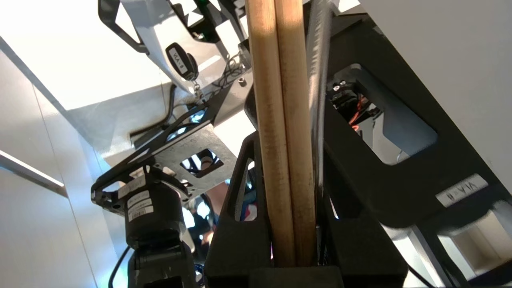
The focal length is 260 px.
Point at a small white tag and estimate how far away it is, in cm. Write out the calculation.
Position in the image: (461, 187)
Edge pixels: (440, 201), (483, 178)
Apparent span = √((483 - 440)² + (201 - 178)²) = 49 px
True span ≈ 4.0 cm
Distance from the camera = focal length × true span / apparent span = 260 × 4.0 / 49 = 21.2 cm
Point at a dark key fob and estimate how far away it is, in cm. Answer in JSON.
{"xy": [181, 61], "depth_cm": 38.7}
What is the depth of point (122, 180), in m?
0.390
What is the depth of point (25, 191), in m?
0.442
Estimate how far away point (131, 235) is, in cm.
35.9
